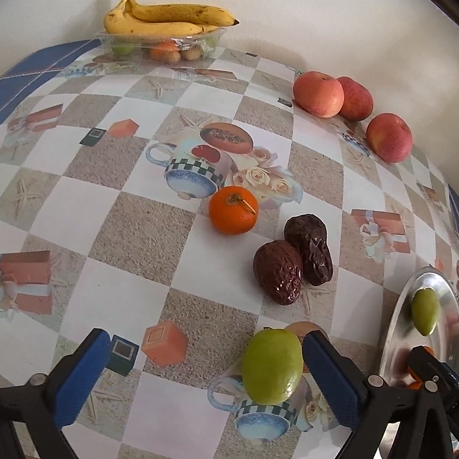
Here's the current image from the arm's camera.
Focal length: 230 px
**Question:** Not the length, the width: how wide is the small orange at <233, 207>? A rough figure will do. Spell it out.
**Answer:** thirty-five millimetres

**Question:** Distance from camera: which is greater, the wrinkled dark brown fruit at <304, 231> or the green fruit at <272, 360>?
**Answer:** the wrinkled dark brown fruit

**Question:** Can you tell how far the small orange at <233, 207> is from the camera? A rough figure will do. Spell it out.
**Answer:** one hundred fifty-two millimetres

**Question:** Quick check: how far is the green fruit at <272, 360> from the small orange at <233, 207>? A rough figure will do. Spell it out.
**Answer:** one hundred one millimetres

